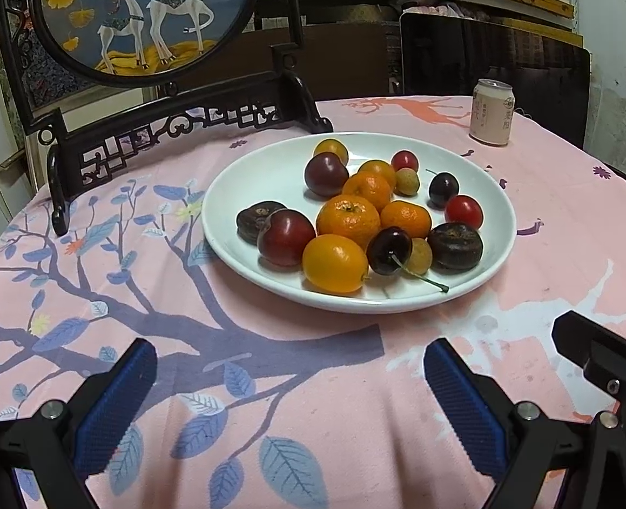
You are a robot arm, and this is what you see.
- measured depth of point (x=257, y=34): 94.0 centimetres
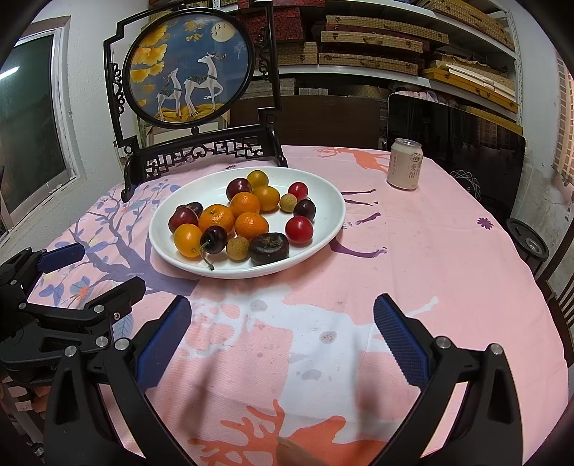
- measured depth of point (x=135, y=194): 42.5 centimetres
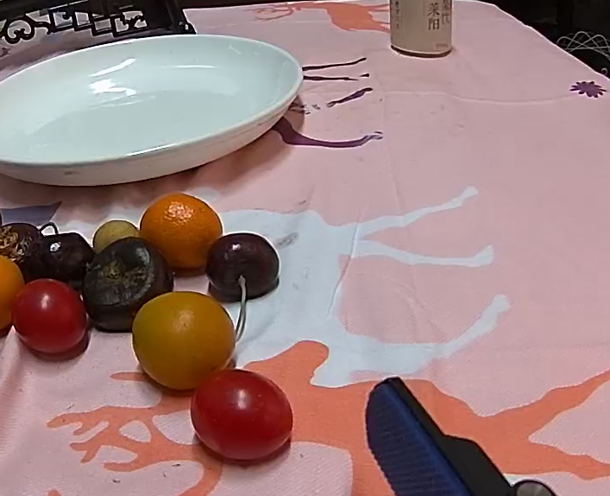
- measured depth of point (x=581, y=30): 110.6 centimetres
